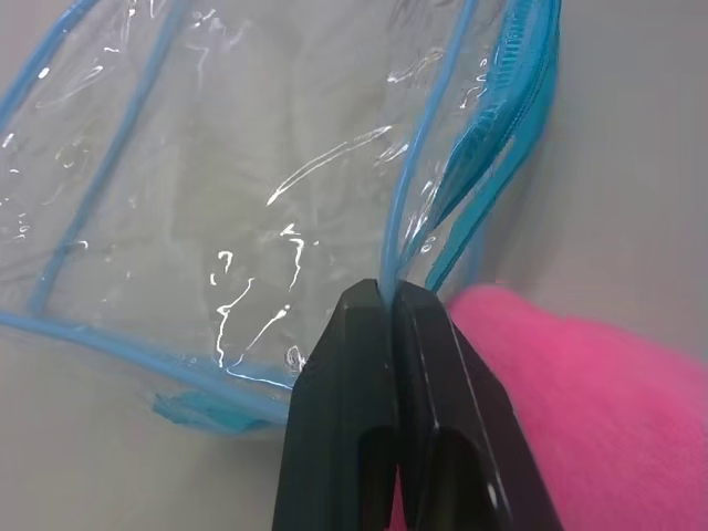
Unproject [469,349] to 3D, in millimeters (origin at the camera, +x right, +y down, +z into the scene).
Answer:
(19, 13, 70)

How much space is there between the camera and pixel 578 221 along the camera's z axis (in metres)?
0.136

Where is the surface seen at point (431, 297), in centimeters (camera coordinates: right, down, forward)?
(1.5, 0.6, 8.3)

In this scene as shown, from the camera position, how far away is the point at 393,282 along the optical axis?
0.089 metres

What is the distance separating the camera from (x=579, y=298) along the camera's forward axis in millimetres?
122

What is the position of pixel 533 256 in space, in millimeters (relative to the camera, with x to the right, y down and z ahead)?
(55, -3, 133)

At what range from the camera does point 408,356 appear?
0.069m

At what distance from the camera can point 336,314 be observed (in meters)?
0.079

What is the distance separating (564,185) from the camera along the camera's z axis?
0.462 feet

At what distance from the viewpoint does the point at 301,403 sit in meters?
0.064

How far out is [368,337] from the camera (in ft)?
0.229

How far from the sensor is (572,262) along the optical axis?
130 mm
